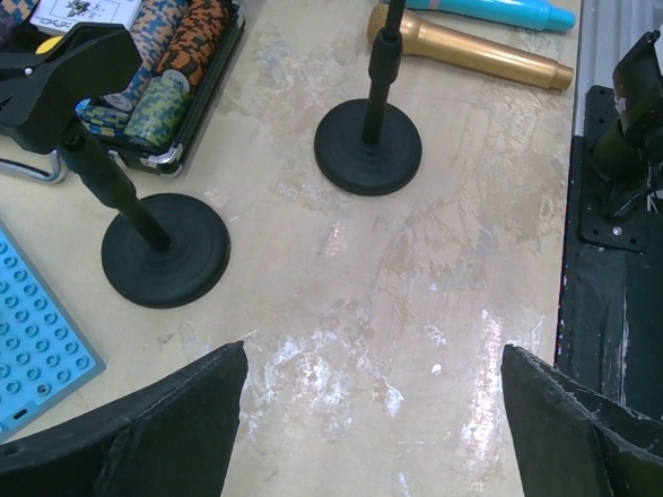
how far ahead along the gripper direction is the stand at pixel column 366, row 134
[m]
approximately 0.338 m
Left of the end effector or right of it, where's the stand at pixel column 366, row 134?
left
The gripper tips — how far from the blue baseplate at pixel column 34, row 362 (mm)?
approximately 372 mm
